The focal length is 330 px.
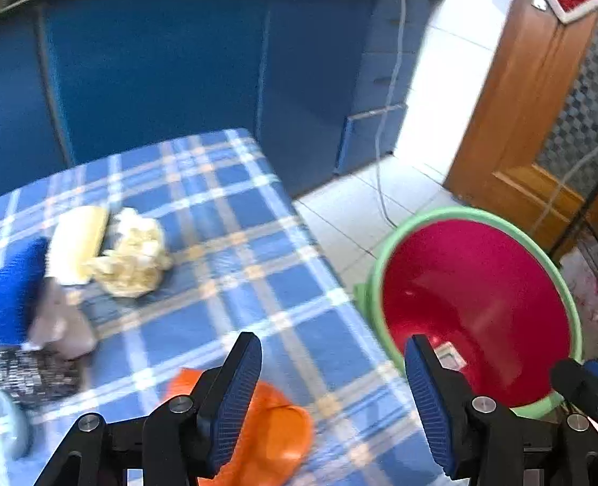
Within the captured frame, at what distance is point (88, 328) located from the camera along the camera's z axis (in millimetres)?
200

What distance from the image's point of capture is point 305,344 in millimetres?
216

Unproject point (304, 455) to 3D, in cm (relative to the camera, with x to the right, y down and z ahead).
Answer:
(0.0, 12.4, 16.4)

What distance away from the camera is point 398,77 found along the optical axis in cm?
110.7

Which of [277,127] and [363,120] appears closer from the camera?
[277,127]

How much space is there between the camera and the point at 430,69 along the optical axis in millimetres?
1110

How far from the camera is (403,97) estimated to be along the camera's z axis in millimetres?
1221

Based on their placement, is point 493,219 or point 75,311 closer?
point 75,311

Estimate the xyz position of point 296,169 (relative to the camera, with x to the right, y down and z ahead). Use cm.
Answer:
(-1.2, -23.6, 105.3)

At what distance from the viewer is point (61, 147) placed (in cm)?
47.2

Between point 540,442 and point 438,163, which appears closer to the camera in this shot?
point 540,442

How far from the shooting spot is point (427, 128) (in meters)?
1.261

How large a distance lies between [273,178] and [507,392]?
1.282 ft

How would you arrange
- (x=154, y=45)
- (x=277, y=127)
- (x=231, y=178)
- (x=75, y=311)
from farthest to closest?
1. (x=277, y=127)
2. (x=154, y=45)
3. (x=231, y=178)
4. (x=75, y=311)

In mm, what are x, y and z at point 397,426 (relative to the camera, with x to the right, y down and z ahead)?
(59, 115, 178)

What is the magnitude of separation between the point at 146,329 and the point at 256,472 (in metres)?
0.126

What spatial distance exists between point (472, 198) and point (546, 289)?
3.319 feet

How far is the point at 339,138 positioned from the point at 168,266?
3.226 feet

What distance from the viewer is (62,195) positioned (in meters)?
0.305

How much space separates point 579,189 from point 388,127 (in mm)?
806

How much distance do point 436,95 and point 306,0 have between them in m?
0.749

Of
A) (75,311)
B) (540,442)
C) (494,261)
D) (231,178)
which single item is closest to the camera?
(540,442)

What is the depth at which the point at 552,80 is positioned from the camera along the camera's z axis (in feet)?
2.431
